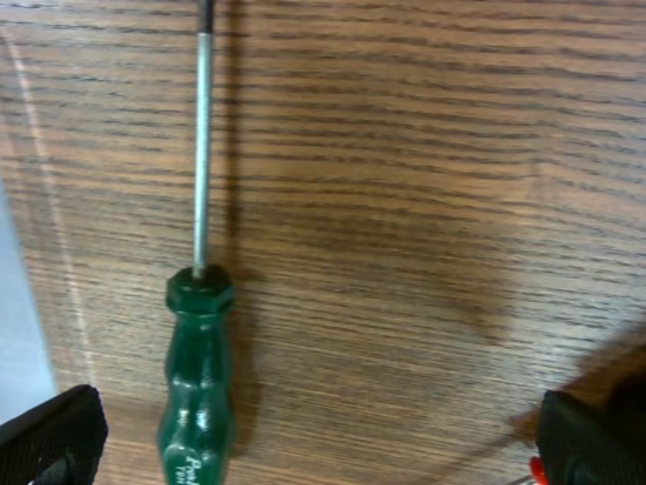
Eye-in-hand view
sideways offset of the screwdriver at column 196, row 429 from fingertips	Left: 3.1 centimeters
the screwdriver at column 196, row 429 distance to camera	11.3 centimeters
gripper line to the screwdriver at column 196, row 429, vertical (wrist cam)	Down: 1.8 centimeters
